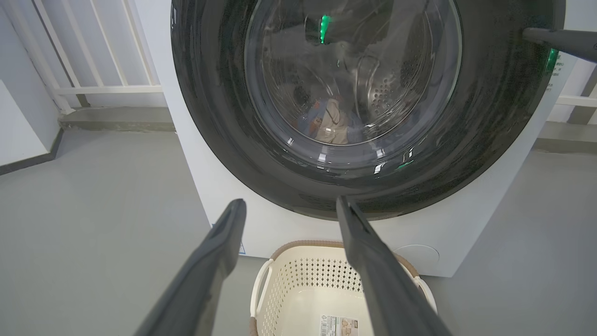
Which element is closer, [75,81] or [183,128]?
[183,128]

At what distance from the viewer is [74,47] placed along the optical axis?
1.155m

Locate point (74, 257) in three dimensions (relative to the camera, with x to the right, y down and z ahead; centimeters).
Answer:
(-65.0, 27.8, 63.3)

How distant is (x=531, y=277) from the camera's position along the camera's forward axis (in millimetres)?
501

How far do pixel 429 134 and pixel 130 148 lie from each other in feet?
4.505

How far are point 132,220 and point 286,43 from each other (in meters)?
0.784

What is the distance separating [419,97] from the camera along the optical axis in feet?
1.055

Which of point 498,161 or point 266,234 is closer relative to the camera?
point 498,161

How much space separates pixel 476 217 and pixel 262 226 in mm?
419

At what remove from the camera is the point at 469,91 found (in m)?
0.263

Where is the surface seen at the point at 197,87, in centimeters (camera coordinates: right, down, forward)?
(-13.5, -10.2, 30.6)

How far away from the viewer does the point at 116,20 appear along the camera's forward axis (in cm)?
102.9

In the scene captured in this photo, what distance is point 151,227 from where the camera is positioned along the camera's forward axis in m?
0.724

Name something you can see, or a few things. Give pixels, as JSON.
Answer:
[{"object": "clothes", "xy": [329, 123]}]

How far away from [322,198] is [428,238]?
0.247 metres

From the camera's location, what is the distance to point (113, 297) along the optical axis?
20.92 inches

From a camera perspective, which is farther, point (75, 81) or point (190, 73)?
point (75, 81)

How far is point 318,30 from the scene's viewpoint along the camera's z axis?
0.303 m
